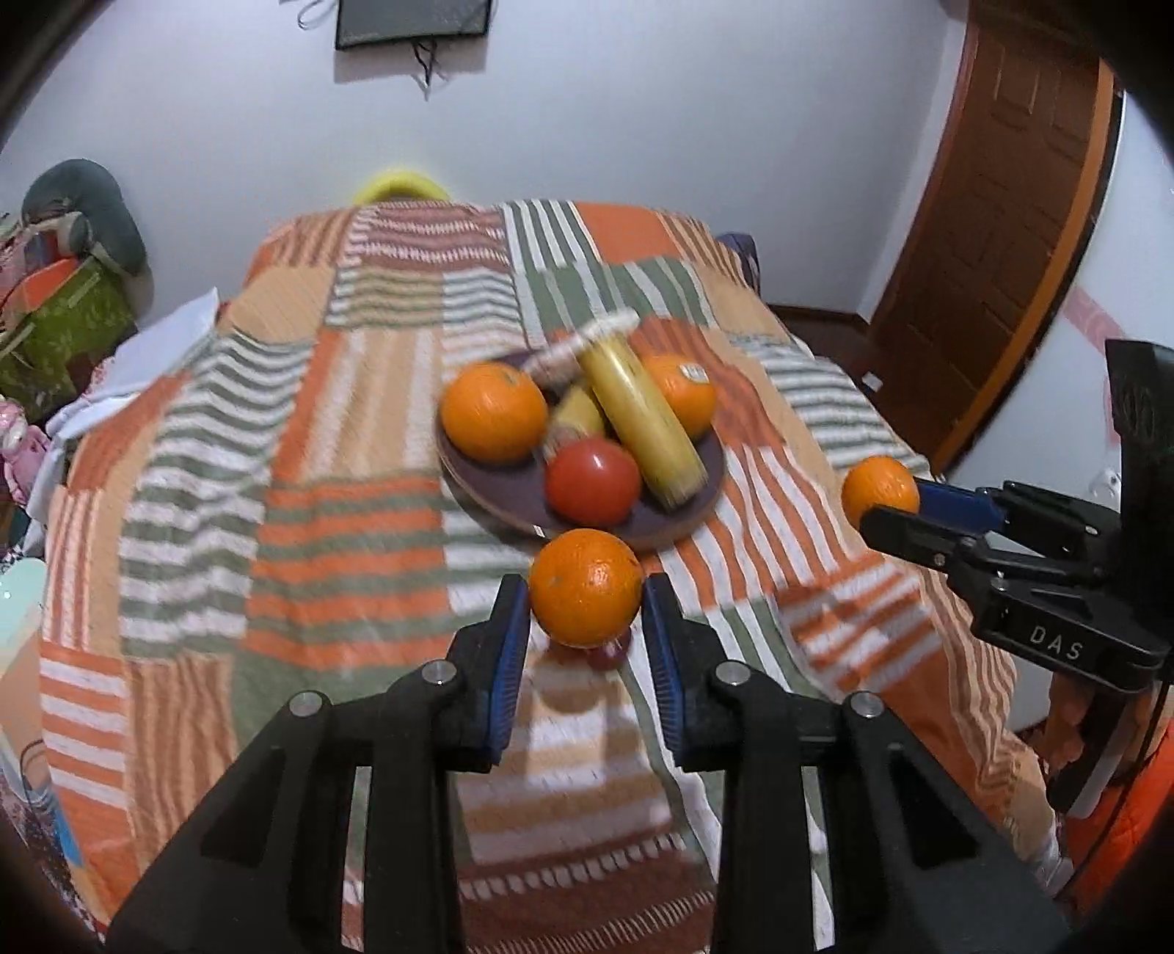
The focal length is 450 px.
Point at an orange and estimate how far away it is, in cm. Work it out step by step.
Pixel: (585, 588)
Endpoints: (564, 648), (602, 531)
Apparent size = sqrt((602 - 564)^2 + (648 - 531)^2) = 123 px
Actual size: about 3.5 cm
Depth = focal length * actual size / apparent size = 450 * 3.5 / 123 = 12.8 cm
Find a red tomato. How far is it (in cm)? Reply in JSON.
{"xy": [593, 478], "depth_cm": 22.7}
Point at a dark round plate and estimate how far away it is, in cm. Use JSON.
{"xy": [684, 514], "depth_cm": 26.0}
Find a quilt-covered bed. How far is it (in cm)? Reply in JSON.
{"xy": [293, 441], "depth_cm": 25.1}
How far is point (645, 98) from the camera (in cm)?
99.3
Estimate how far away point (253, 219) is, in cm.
87.8
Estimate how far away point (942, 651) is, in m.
0.220
